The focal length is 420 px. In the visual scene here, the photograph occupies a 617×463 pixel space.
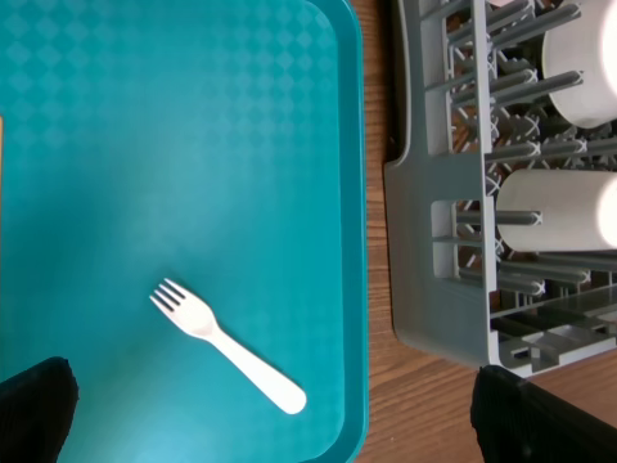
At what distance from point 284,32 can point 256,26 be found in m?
0.024

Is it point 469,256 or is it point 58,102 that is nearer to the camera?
point 58,102

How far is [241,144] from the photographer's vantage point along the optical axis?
0.320m

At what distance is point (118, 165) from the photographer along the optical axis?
0.283 m

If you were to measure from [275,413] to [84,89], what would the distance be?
287mm

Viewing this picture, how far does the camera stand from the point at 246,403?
333 millimetres

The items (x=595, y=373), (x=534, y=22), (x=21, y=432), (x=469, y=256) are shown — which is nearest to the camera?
(x=21, y=432)

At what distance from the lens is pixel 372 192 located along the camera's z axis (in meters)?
0.377

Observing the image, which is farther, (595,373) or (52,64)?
(595,373)

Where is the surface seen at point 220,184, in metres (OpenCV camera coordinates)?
(-0.067, -0.036, 0.315)

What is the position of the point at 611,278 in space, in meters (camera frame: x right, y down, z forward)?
(0.336, 0.052, 0.489)

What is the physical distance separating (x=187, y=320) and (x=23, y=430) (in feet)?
0.769

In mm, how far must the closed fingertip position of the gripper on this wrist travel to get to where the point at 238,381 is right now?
253

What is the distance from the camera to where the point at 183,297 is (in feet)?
0.992

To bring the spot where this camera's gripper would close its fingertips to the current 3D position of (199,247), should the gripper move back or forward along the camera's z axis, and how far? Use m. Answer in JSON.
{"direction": "forward", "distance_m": 0.215}

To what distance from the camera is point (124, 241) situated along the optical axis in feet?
0.941

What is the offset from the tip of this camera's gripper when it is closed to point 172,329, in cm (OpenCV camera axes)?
(-9.3, 3.9, 20.9)

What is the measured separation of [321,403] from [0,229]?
0.281 metres

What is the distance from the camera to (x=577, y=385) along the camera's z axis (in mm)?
518

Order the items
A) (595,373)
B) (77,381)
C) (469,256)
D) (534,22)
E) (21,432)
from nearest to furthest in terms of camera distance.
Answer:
1. (21,432)
2. (77,381)
3. (469,256)
4. (534,22)
5. (595,373)

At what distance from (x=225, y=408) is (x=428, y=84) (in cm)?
29.7

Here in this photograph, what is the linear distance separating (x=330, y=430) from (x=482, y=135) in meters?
0.271

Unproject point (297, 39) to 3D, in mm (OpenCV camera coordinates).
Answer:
(-9, -155, 336)

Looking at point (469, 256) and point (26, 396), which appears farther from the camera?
point (469, 256)

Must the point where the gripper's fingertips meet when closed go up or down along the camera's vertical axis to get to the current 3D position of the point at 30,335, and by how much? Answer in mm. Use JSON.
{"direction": "down", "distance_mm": 36}

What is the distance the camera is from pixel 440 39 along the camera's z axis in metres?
0.318

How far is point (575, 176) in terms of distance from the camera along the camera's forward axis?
34.7 cm
